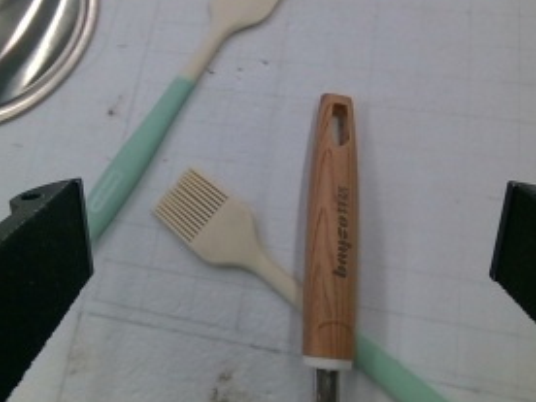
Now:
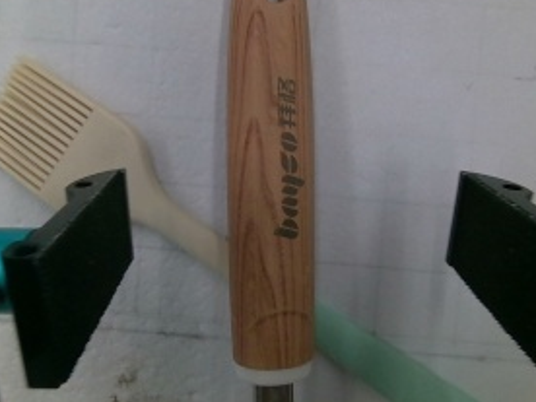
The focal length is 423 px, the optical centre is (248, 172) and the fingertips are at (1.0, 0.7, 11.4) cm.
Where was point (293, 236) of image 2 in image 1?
[343, 276]
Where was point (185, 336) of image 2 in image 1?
[267, 350]
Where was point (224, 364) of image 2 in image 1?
[292, 373]
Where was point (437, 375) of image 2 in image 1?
[441, 396]
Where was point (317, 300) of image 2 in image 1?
[357, 330]
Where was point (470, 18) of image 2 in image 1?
[457, 160]
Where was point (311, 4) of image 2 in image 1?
[359, 148]
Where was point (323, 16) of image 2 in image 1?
[366, 154]
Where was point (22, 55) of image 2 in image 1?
[189, 164]
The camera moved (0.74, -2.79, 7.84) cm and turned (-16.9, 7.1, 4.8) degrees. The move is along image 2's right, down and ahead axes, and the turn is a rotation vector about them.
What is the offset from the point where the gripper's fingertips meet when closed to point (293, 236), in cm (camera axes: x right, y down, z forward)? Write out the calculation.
Same point in image 1: (343, 276)
Lens distortion: small
Corrected for the turn = (343, 276) rotated by (16.9, -7.1, -4.8) degrees = (290, 143)
Shift in y = 143 - 236 = -93 px
Pixels from centre = 143 - 172 = -29 px
Depth = (focal length * move down - pixels from centre * move ahead) / shift = (423 * (-2.79) - (-29) * 7.84) / (-93) = (-1180.17 - (-227.36)) / (-93) = -952.81 / (-93) = 10.2 cm
Right of the camera = (x - centre x) * depth / focal length = (293 - 248) * 10.2 / 423 = 1.1 cm
Down from the camera = (y - centre y) * depth / focal length = (236 - 172) * 10.2 / 423 = 1.5 cm
Offset = (right, down, depth) - fingertips = (1.1, 1.5, 10.2) - (1.0, 0.7, 11.4) = (0.1, 0.8, -1.2) cm
Is that point where the fingertips would close? yes
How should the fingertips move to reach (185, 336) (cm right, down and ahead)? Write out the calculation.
Same point in image 1: (267, 350)
Lens distortion: small
Corrected for the turn = (267, 350) rotated by (16.9, -7.1, -4.8) degrees = (223, 216)
Shift in y = 216 - 336 = -120 px
Pixels from centre = 216 - 172 = 44 px
Depth = (focal length * move down - pixels from centre * move ahead) / shift = (423 * (-2.79) - 44 * 7.84) / (-120) = (-1180.17 - 344.96) / (-120) = -1525.13 / (-120) = 12.7 cm
Right of the camera = (x - centre x) * depth / focal length = (185 - 248) * 12.7 / 423 = -1.9 cm
Down from the camera = (y - centre y) * depth / focal length = (336 - 172) * 12.7 / 423 = 4.9 cm
Offset = (right, down, depth) - fingertips = (-1.9, 4.9, 12.7) - (1.0, 0.7, 11.4) = (-2.9, 4.2, 1.3) cm
Is that point where the fingertips would close? no
